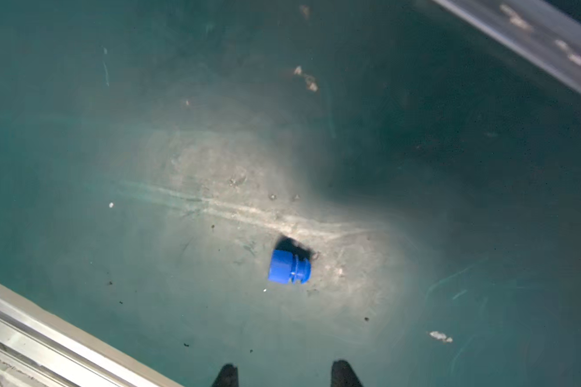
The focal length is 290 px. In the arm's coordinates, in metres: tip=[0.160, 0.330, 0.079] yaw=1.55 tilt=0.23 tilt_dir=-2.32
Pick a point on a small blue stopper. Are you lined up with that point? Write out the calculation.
Small blue stopper: at (288, 270)
Where the gripper would land: (300, 284)
Offset right in the image ~ -0.005 m
Offset up in the image ~ 0.009 m
Image right, in the arm's axes = (cos(yaw), sin(yaw)) = (cos(1.55), sin(1.55)) = (0.021, 1.000)
Image up, in the arm's axes = (-sin(yaw), cos(yaw)) = (-1.000, 0.021)
Move = offset right * image right + offset up * image up = -0.005 * (0.021, 1.000) + 0.009 * (-1.000, 0.021) = (-0.009, -0.005) m
New position = tip + move = (0.160, 0.330) + (-0.009, -0.005) = (0.151, 0.325) m
Length of the move = sqrt((-0.009)**2 + (-0.005)**2) = 0.010 m
Lined up (within 0.02 m)? 0.010 < 0.02, so yes
